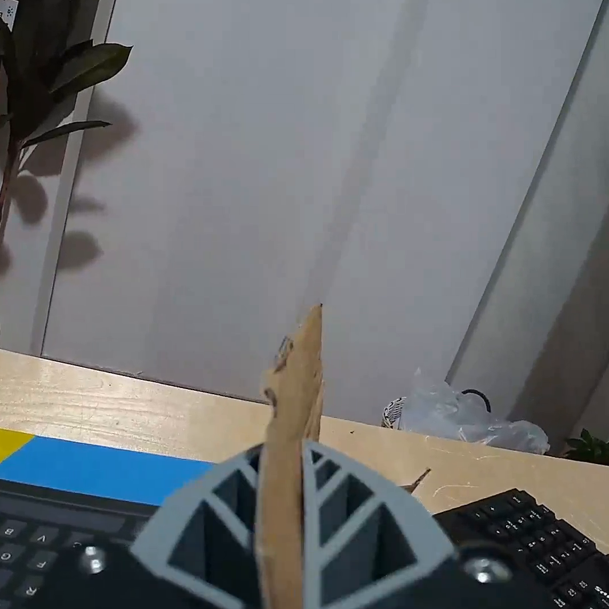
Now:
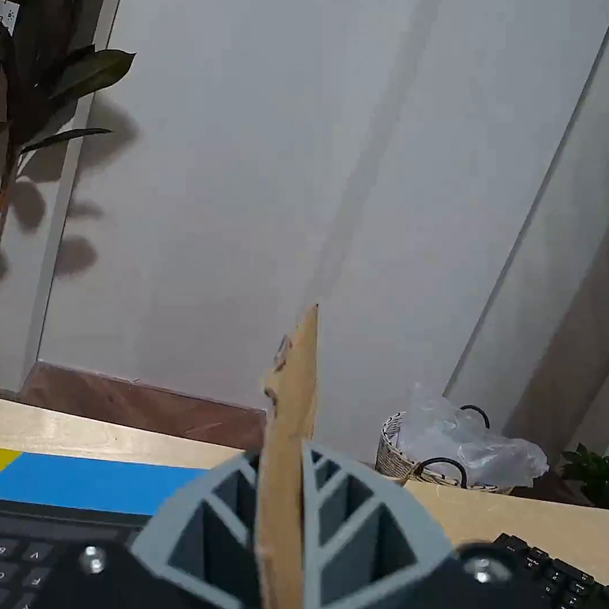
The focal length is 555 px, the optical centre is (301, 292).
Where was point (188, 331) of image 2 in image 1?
[190, 323]
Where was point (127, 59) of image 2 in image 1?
[125, 52]
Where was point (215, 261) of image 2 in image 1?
[215, 253]
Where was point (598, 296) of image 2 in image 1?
[597, 282]
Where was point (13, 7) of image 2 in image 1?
[12, 3]
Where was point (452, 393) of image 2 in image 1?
[454, 379]
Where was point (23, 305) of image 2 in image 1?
[26, 299]
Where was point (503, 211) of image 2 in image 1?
[499, 197]
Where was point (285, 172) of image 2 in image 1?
[283, 164]
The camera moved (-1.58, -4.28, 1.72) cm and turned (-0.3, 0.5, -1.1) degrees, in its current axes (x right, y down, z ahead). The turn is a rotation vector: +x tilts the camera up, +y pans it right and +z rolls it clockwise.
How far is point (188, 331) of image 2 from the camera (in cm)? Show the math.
Same point in image 1: (190, 323)
Lens distortion: small
Without the rotation = (190, 323) rotated by (0.3, -0.5, 1.1) degrees = (184, 318)
Parallax in y = 318 - 331 = -13 px
Pixels from centre = 318 - 292 = 26 px
Depth = (focal length * move down - pixels from centre * move ahead) / parallax = (555 * (-4.28) - 26 * 1.72) / (-13) = (-2375.4 - 44.72) / (-13) = -2420.12 / (-13) = 186.2 cm
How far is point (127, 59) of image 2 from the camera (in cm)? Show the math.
Same point in image 1: (125, 52)
Lens distortion: too large to triangulate
Depth: about 124.3 cm
